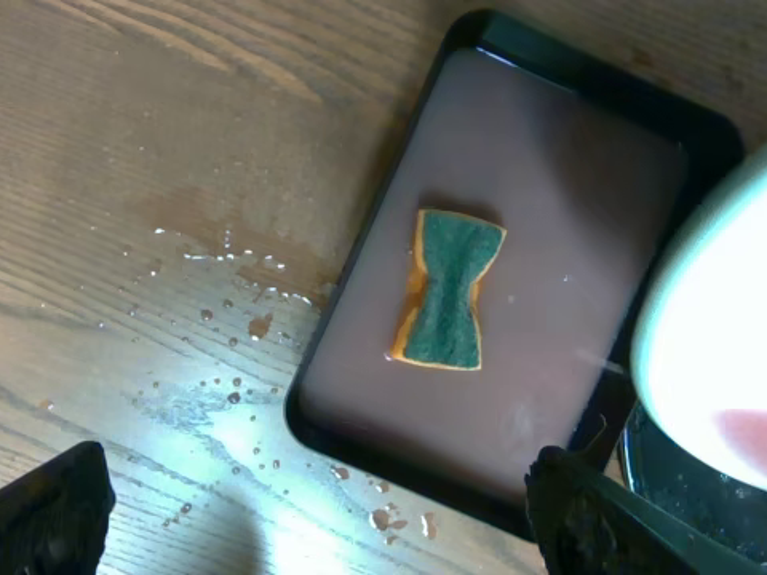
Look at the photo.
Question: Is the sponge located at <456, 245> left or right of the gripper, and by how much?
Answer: right 8.0 cm

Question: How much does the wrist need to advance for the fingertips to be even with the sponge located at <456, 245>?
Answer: 21.5 cm

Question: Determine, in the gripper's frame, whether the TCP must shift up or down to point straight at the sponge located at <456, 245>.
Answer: down

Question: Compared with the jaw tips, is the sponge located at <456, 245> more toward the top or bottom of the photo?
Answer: top

